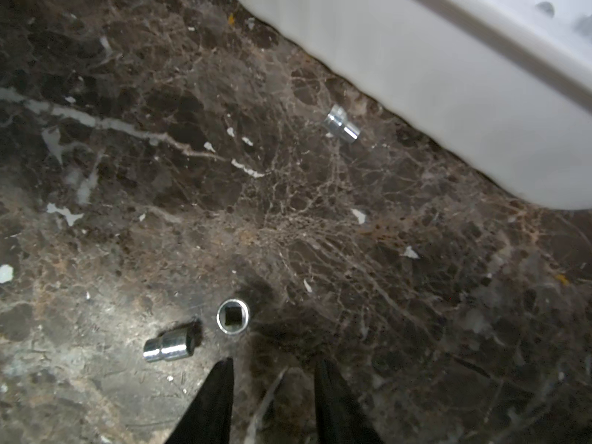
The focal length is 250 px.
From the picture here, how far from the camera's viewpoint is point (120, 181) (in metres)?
0.113

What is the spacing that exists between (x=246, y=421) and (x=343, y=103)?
14.6 cm

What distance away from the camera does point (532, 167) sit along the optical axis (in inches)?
3.93

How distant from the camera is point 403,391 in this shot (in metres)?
0.114

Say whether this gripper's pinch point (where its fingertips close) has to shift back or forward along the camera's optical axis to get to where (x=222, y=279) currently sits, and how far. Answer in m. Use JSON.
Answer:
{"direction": "forward", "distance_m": 0.018}

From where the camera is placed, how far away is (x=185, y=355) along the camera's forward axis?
0.328 ft

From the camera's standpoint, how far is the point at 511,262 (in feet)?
0.415

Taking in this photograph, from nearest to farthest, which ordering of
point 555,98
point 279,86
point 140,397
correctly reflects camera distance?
point 555,98, point 140,397, point 279,86

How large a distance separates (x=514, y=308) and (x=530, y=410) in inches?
1.58

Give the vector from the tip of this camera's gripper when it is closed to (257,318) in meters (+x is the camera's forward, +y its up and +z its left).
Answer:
(0.017, 0.012, 0.009)

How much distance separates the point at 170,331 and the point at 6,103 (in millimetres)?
137

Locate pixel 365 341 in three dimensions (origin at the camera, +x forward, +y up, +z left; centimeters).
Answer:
(11.5, -5.0, -3.0)

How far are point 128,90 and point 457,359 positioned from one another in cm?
19.8

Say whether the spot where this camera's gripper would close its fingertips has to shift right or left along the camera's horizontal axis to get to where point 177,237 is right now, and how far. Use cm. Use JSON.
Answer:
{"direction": "left", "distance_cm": 4.7}

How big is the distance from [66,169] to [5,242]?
42mm

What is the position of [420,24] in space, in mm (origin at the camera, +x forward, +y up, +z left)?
(79, 54, -36)

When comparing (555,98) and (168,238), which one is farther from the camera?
(168,238)

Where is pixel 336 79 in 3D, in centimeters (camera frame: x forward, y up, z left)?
(13.2, 6.8, -2.0)

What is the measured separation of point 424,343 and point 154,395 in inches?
4.79

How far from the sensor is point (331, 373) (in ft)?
0.274

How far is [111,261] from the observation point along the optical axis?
10.8 centimetres

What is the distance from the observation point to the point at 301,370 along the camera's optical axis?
11.0 centimetres

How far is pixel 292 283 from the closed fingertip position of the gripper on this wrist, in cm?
3.4

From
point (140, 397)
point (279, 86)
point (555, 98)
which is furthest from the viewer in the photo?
point (279, 86)

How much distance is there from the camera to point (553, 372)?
12.2cm

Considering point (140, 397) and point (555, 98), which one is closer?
point (555, 98)

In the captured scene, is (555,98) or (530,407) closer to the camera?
(555,98)
